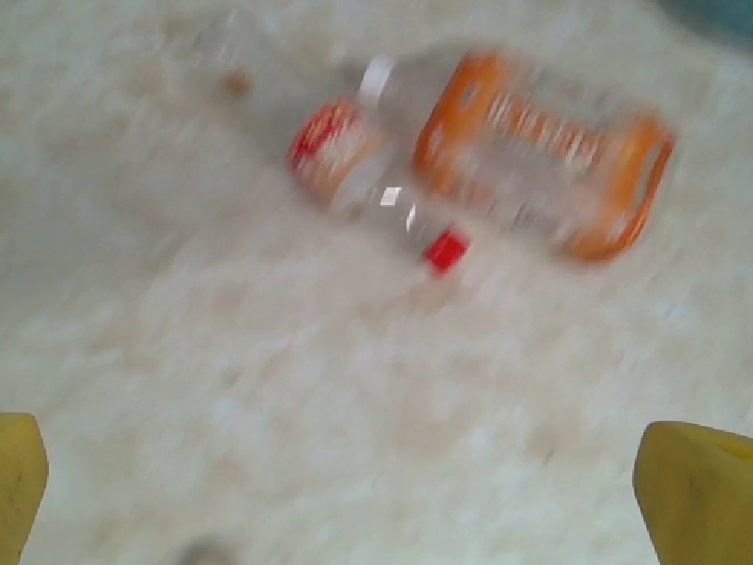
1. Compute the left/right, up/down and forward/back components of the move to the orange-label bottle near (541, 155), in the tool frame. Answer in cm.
Right: 11.9 cm, down: 4.6 cm, forward: 27.1 cm.
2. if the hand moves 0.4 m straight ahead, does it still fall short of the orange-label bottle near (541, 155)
Nope.
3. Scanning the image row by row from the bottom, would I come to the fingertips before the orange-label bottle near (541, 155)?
Yep.
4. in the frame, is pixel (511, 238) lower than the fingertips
Nope.
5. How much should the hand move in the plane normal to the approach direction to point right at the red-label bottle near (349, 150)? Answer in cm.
Right: 0.6 cm, down: 5.0 cm.
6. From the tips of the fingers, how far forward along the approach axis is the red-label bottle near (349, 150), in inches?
About 11.5 in.
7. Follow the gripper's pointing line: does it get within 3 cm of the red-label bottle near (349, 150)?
Nope.
